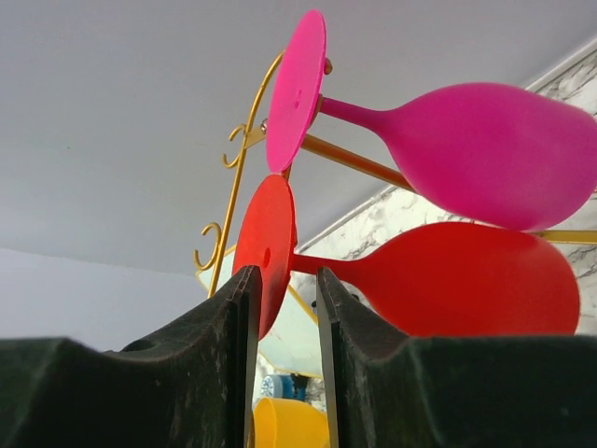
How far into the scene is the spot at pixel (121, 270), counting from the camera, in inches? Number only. 40.1
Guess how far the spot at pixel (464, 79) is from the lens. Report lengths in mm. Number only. 457
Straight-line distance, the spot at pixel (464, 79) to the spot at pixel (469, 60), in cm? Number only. 3.0
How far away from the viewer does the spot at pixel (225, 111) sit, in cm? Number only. 48.0
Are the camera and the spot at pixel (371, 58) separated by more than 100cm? no
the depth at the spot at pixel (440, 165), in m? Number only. 0.183
